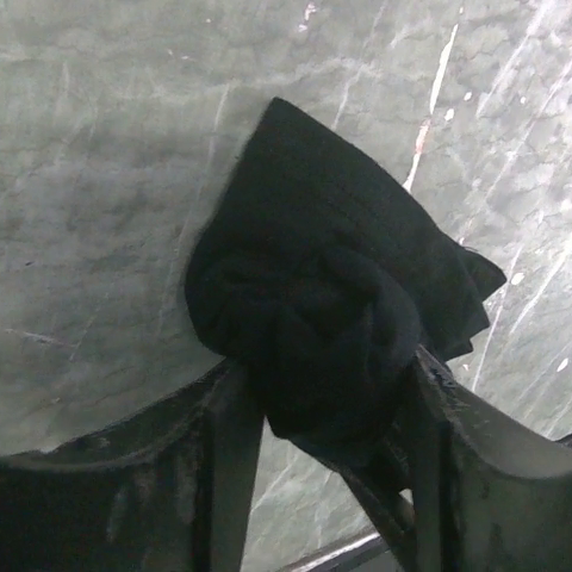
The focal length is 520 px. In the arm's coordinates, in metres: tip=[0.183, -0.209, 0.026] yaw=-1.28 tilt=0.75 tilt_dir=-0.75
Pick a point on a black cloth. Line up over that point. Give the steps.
Black cloth: pixel (329, 283)
Going straight down, the gripper lands at: (333, 349)
Offset right in the image: about -0.005 m
Offset up in the image: about 0.026 m
Image right, in the arm's axes = (cos(yaw), sin(yaw)) = (cos(-1.28), sin(-1.28)) = (0.287, -0.958)
Image up, in the arm's axes = (-sin(yaw), cos(yaw)) = (0.958, 0.287)
Move = offset right * image right + offset up * image up = -0.005 * (0.287, -0.958) + 0.026 * (0.958, 0.287) = (0.023, 0.012) m
Target = tip + move = (0.183, -0.209) + (0.023, 0.012) = (0.206, -0.197) m
Length of the move = sqrt(0.023^2 + 0.012^2) = 0.026 m
Lined up before the move (within 0.02 m)? 0.026 >= 0.02, so no
